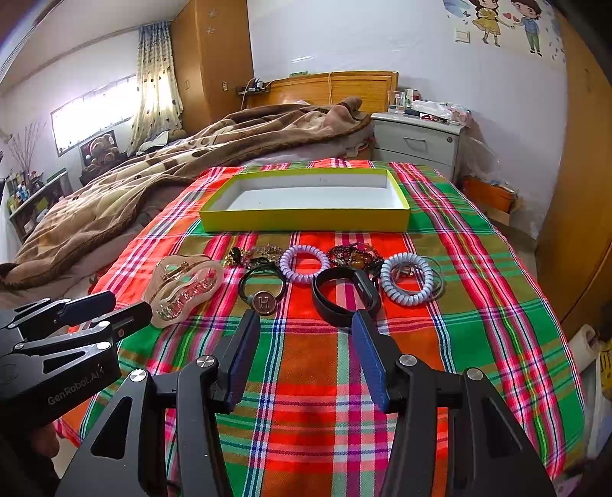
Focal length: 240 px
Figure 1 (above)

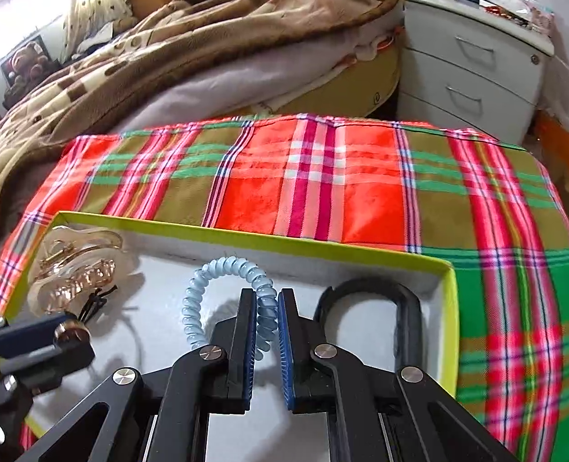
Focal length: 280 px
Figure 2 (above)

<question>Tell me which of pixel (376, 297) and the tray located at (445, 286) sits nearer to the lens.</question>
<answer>The tray located at (445, 286)</answer>
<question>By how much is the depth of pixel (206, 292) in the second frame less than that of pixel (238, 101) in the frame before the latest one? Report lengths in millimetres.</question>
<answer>1652 mm</answer>
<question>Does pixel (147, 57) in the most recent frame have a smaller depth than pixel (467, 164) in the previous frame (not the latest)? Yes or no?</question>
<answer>Yes</answer>
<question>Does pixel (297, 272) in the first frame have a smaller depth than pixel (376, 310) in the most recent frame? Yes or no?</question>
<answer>No</answer>
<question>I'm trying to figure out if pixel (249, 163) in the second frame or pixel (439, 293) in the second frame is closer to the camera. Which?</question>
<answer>Pixel (439, 293) in the second frame</answer>
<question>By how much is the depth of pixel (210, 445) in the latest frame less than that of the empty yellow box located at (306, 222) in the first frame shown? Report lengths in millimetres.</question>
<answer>181 mm</answer>
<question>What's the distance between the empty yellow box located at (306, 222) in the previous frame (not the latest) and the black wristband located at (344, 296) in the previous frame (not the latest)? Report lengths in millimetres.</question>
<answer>115 mm</answer>
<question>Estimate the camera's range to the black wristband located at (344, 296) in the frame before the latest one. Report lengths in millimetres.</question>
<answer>210 mm</answer>
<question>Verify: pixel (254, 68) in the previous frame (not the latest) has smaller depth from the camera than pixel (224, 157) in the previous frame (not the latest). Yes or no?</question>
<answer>No</answer>
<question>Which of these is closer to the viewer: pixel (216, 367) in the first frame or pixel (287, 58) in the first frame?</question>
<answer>Pixel (216, 367) in the first frame</answer>
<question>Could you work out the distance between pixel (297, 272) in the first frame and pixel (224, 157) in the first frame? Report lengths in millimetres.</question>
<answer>602 mm</answer>
